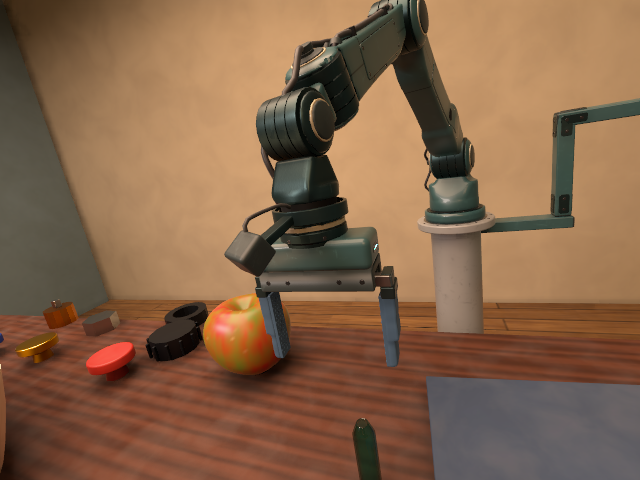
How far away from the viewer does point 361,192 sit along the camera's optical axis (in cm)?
218.0

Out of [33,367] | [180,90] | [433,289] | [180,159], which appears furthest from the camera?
[180,159]

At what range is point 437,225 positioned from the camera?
728mm

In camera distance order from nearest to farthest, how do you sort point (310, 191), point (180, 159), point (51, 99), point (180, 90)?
point (310, 191)
point (180, 90)
point (180, 159)
point (51, 99)

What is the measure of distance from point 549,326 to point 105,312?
6.922 ft

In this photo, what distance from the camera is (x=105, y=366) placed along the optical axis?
21.37 inches

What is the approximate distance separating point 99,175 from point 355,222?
247.2 cm

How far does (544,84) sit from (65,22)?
11.648 ft

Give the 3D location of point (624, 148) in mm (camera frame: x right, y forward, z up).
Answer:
(1618, 1658, 486)

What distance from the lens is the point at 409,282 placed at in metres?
2.255

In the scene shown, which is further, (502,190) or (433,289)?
(433,289)

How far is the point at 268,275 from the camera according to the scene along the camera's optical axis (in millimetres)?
298

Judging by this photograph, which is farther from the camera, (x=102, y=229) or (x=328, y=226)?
(x=102, y=229)

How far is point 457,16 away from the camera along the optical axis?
1726mm

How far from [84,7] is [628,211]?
13.176ft

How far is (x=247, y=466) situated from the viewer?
0.362m

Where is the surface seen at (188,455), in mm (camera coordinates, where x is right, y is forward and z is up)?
(-164, 390, -269)

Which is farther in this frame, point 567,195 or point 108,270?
point 108,270

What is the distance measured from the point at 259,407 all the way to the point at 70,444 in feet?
0.876

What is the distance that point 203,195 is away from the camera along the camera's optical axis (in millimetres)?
2618

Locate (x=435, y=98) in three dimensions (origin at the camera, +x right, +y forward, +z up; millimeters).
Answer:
(201, 543, 246)

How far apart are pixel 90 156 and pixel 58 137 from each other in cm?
40.6

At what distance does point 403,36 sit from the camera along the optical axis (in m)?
0.418
